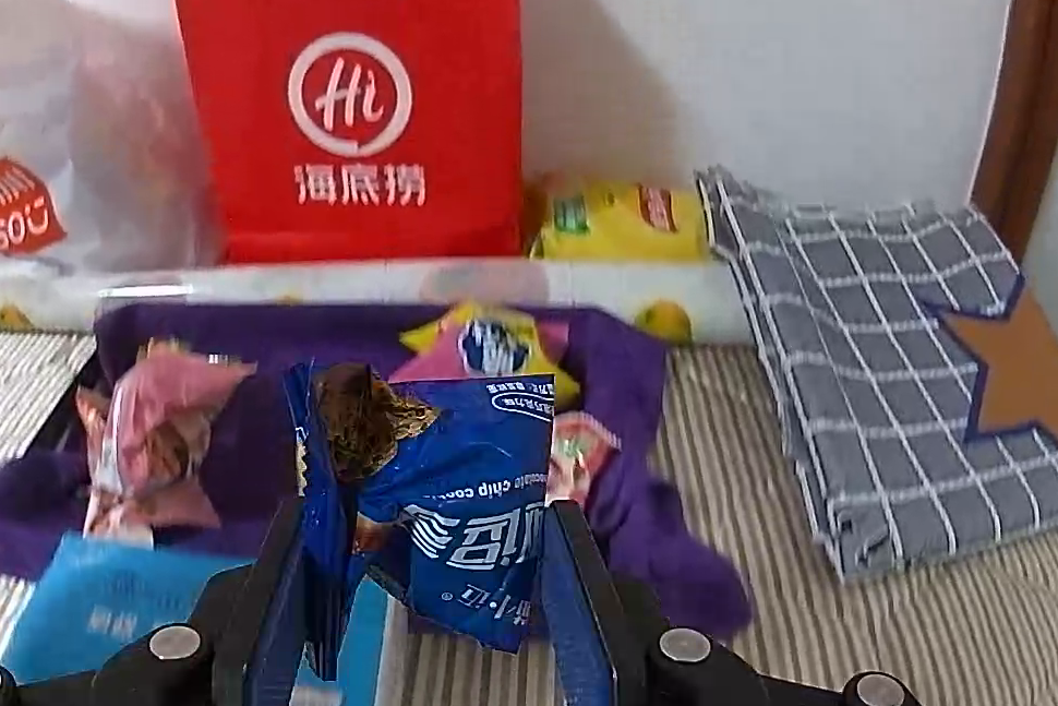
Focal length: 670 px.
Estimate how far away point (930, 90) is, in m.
0.44
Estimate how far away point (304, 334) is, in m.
0.44
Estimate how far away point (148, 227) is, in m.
0.48
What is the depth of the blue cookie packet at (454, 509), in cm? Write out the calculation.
Real size ≈ 4.0 cm
Endpoints: (302, 523), (544, 501)
Size in the image = √((544 − 302)² + (523 − 501)²) = 243 px
Distance from the camera = focal length × real size ÷ size in the image = 670 × 4.0 ÷ 243 = 11.0 cm
